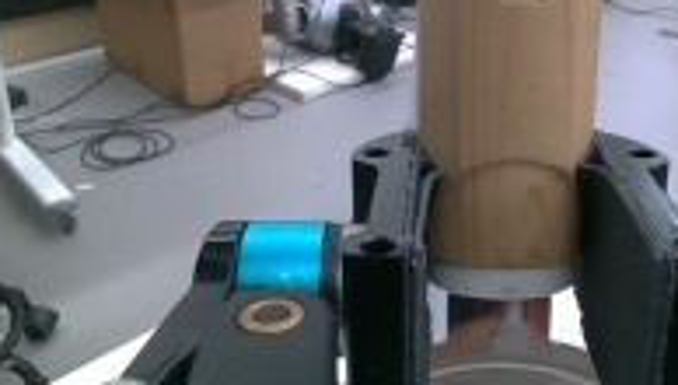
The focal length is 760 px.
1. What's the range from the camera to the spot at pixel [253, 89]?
2.5 m
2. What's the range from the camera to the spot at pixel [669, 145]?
2.3 m
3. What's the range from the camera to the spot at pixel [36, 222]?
1.8 m
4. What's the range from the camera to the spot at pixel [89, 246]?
1.8 m
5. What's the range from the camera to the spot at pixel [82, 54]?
2.8 m
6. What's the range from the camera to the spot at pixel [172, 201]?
1.9 m
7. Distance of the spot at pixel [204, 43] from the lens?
2.3 m
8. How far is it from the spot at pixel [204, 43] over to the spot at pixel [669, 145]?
1.5 m
